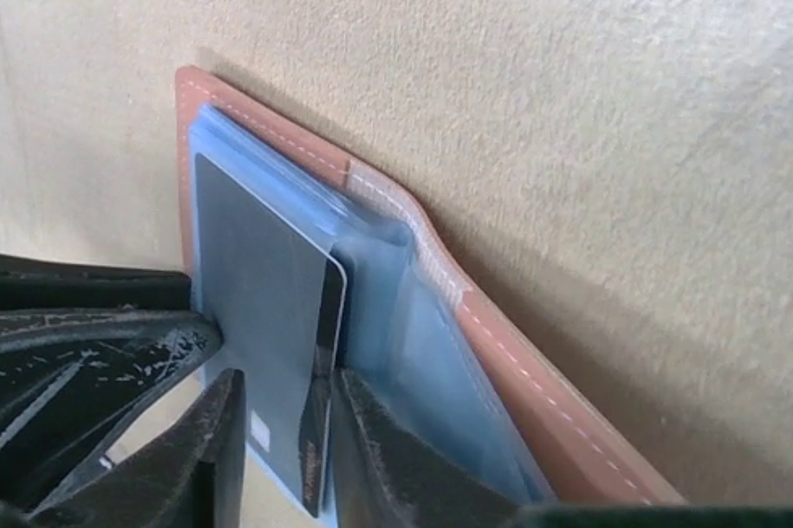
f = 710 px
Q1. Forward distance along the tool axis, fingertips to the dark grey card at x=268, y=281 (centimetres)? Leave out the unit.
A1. 2.4

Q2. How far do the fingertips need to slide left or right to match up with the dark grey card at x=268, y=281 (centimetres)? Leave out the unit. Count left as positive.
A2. 0.4

